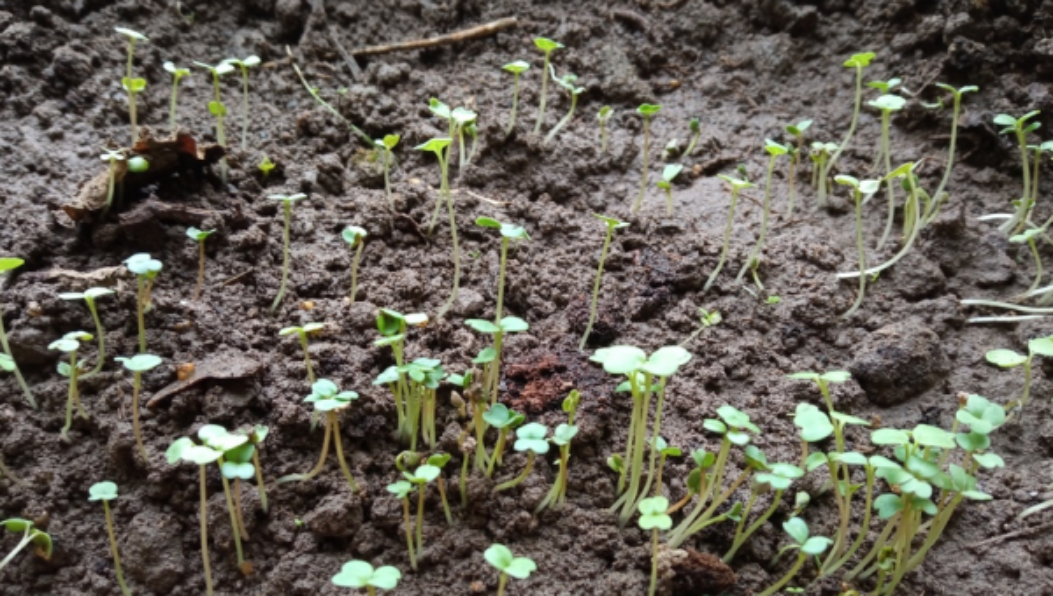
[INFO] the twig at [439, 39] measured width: 3 mm.
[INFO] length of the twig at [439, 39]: 64 mm.
